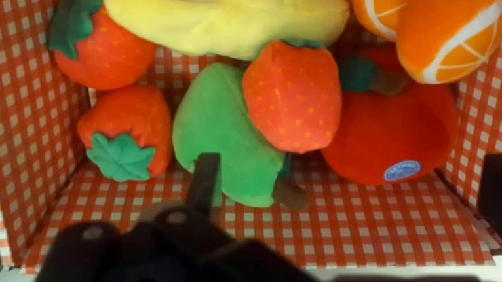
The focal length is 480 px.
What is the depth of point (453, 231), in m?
0.264
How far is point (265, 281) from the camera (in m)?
0.087
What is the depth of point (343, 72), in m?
0.260
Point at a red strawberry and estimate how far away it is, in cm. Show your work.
Location: (289, 81)
Opposite edges: (291, 41), (291, 152)
Span in the image = 152 - 41 = 111 px
Physical span ≈ 5.4 cm
Distance = focal length × physical span / span in the image = 480 × 5.4 / 111 = 23.4 cm
